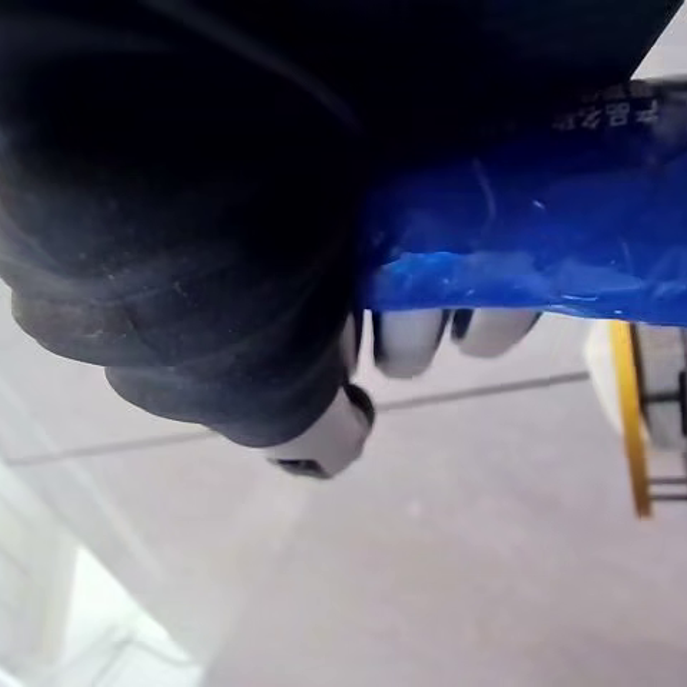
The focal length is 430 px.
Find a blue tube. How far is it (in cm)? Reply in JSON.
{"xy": [660, 203], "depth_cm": 6.9}
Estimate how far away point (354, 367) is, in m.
0.101
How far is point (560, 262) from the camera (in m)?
0.076
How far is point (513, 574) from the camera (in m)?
0.639
